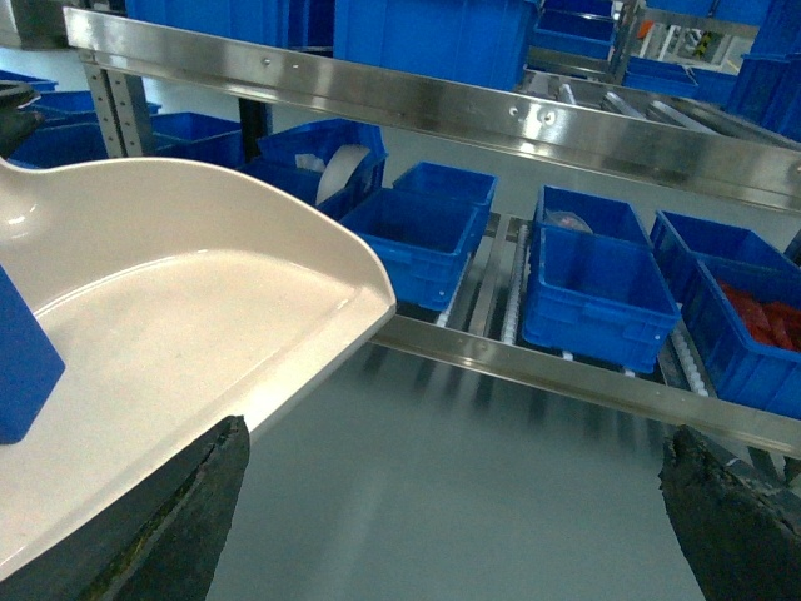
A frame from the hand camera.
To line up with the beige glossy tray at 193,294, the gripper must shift left.
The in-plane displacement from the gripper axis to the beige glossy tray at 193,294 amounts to 5.4 in to the left and 2.5 in down.
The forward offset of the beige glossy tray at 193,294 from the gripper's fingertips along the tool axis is 6.7 in.
